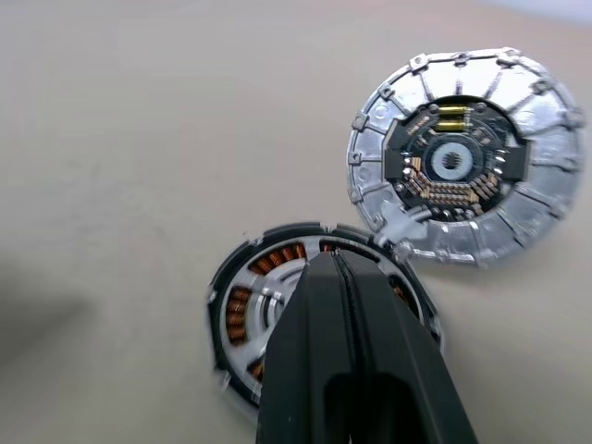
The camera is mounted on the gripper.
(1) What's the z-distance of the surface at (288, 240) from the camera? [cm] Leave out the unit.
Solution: 17.2
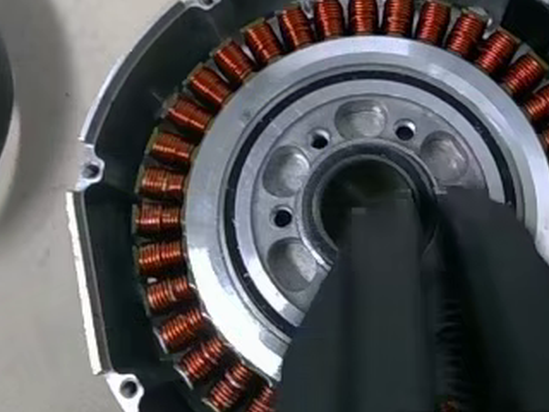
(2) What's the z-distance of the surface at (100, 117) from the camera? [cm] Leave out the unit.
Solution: 11.3
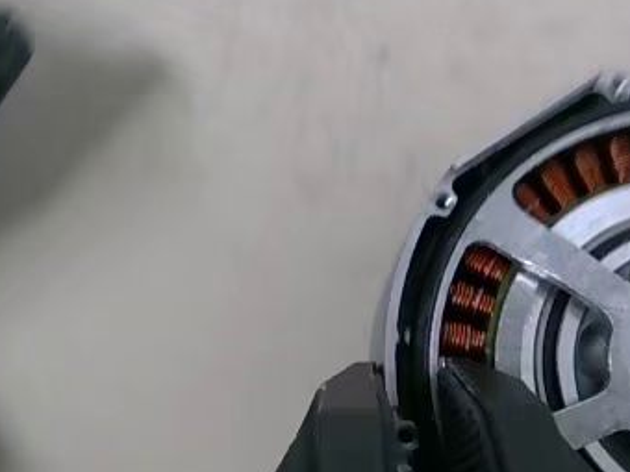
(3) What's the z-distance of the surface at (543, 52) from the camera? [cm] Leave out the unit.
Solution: 15.5
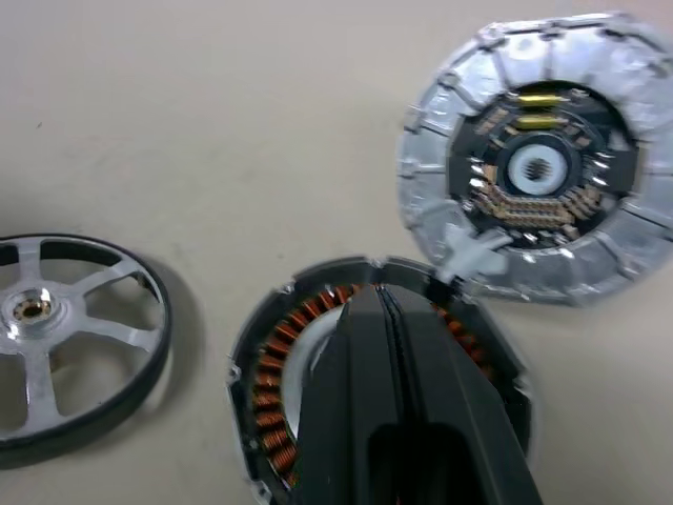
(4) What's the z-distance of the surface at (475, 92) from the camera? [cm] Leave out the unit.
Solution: 13.7
